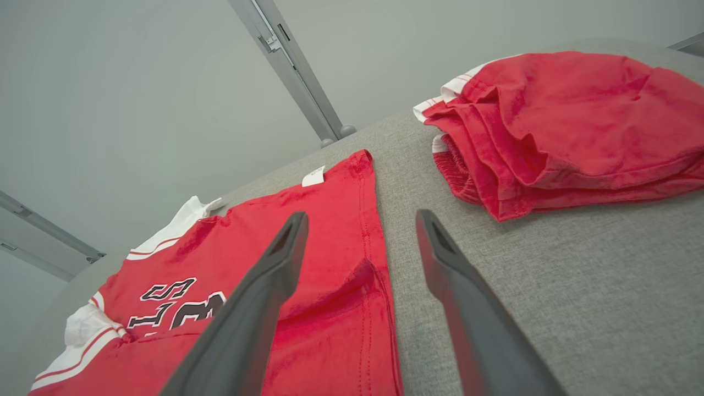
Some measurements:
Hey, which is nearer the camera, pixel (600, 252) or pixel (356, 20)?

pixel (600, 252)

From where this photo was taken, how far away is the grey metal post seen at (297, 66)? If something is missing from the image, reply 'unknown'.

586 mm

